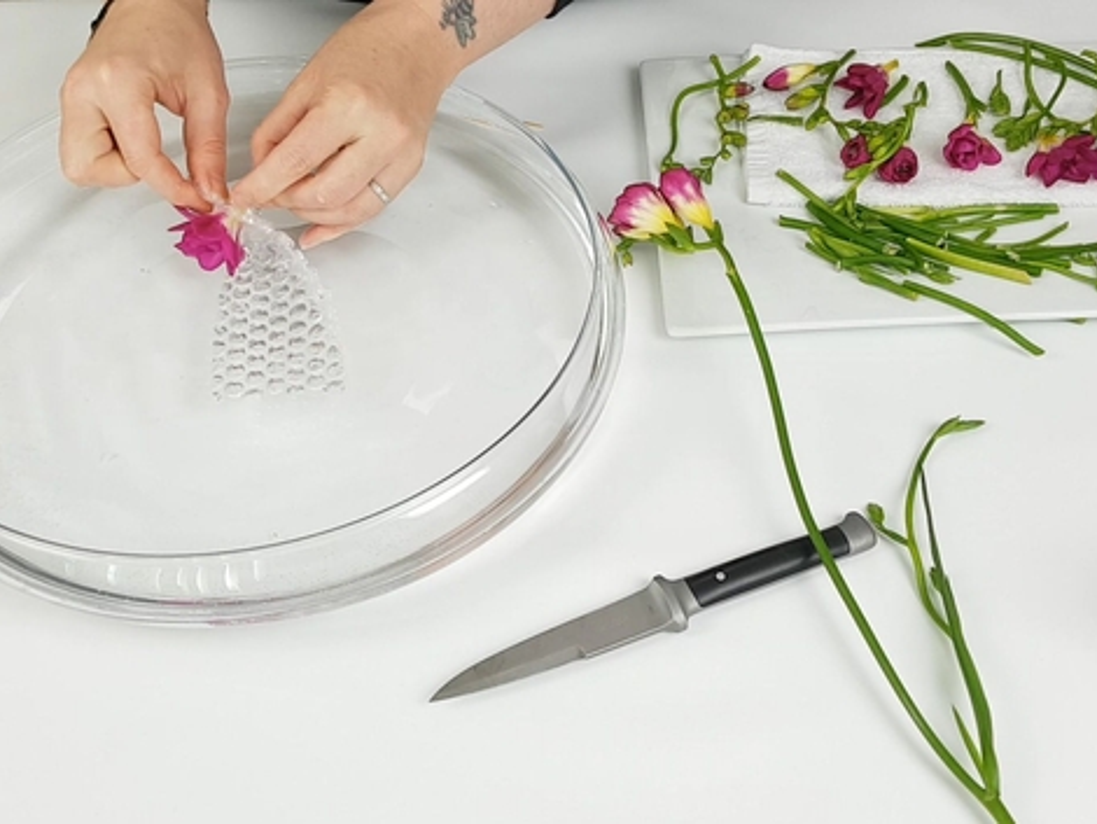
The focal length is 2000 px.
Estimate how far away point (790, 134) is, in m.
1.12
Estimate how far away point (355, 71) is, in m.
0.99
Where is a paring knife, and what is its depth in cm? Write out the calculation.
Location: (657, 610)
Edges: (432, 699), (871, 526)
Apparent size = sqrt((871 - 432)**2 + (699 - 526)**2) = 472 px
Real size ~ 22.0 cm
Distance = focal length * real size / apparent size = 2000 * 22.0 / 472 = 93.2 cm
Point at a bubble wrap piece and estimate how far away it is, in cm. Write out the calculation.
Location: (274, 323)
Edges: (257, 218), (281, 393)
Apparent size = sqrt((281 - 257)**2 + (393 - 218)**2) = 177 px
Real size ~ 9.5 cm
Distance = focal length * real size / apparent size = 2000 * 9.5 / 177 = 107.3 cm
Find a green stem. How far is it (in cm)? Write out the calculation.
Location: (822, 542)
Edges: (710, 229), (995, 813)
Apparent size = sqrt((995 - 710)**2 + (813 - 229)**2) = 650 px
Real size ~ 29.6 cm
Distance = focal length * real size / apparent size = 2000 * 29.6 / 650 = 91.1 cm
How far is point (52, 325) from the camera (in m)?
1.09
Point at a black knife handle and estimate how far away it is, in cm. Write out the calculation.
Location: (778, 561)
Edges: (692, 594), (874, 528)
Apparent size = sqrt((874 - 692)**2 + (594 - 528)**2) = 194 px
Real size ~ 9.1 cm
Distance = focal length * real size / apparent size = 2000 * 9.1 / 194 = 93.8 cm
